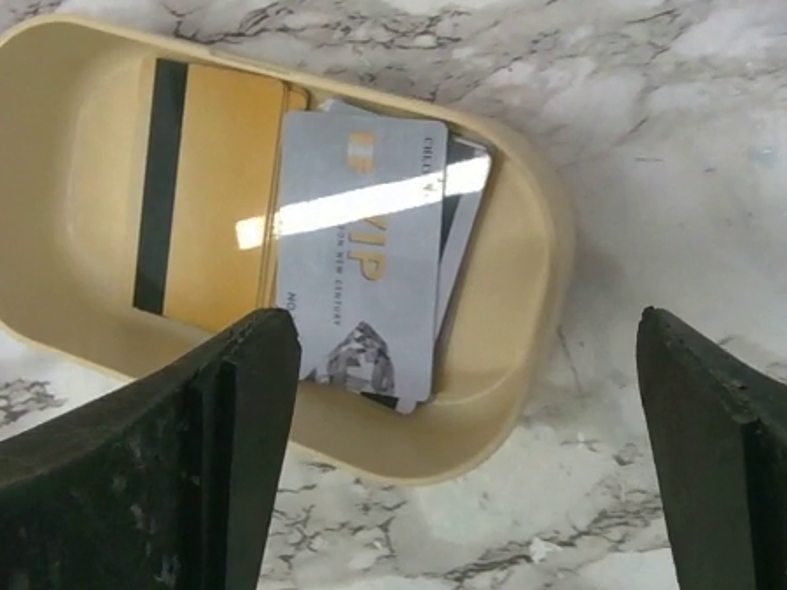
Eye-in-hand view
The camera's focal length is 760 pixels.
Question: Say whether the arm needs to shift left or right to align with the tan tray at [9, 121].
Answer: Left

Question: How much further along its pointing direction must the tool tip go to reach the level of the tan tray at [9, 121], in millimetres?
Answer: 104 millimetres

